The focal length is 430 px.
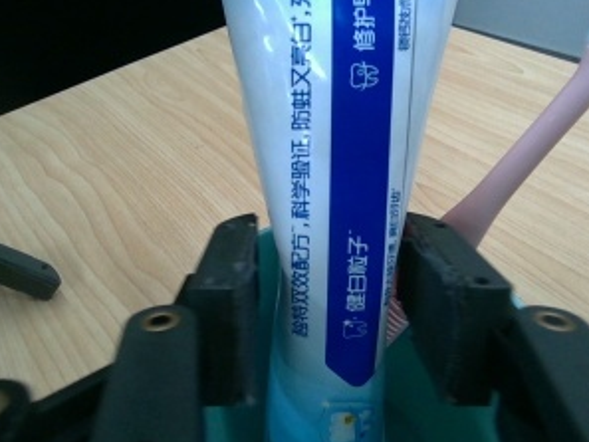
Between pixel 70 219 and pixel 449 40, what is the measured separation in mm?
360

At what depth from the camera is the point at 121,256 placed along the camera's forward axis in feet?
0.834

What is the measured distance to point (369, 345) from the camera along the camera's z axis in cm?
7.6

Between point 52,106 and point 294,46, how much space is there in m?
0.402

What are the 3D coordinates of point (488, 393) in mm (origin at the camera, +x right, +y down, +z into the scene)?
(34, 30, 76)

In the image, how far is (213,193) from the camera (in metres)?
0.286

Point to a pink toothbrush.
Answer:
[518,165]

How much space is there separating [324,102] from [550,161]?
0.870 ft

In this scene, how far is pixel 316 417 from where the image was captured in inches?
3.11

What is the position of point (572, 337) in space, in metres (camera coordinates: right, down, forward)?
(0.041, 0.017, 0.064)

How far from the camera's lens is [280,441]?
3.34 inches

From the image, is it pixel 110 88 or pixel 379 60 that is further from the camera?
pixel 110 88

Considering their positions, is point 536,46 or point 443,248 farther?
point 536,46

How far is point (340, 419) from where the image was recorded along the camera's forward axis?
0.078 metres

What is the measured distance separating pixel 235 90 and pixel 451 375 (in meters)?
0.344

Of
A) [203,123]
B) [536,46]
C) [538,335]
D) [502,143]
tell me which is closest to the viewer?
[538,335]

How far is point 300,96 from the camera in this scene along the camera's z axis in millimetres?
68

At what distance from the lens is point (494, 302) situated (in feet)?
0.232
